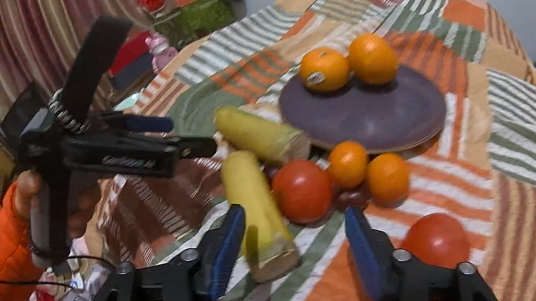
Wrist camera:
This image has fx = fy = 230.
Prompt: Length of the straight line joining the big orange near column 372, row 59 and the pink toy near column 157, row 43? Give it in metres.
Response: 0.933

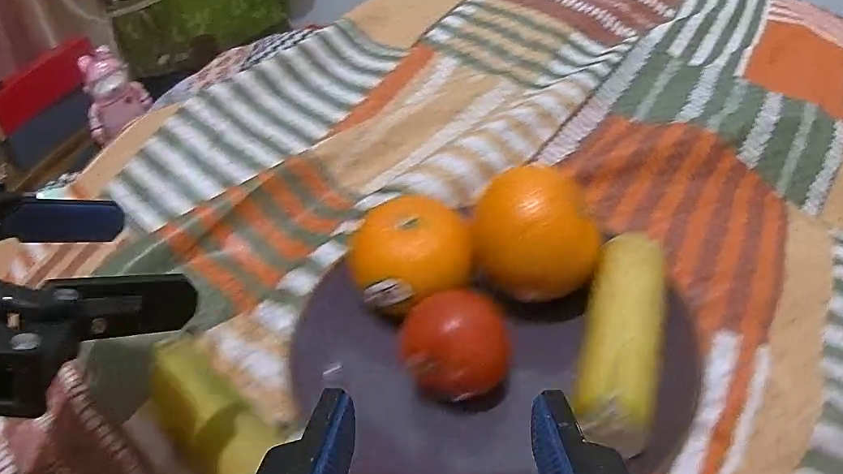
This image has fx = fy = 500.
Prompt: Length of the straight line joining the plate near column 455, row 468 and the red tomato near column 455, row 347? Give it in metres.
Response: 0.050

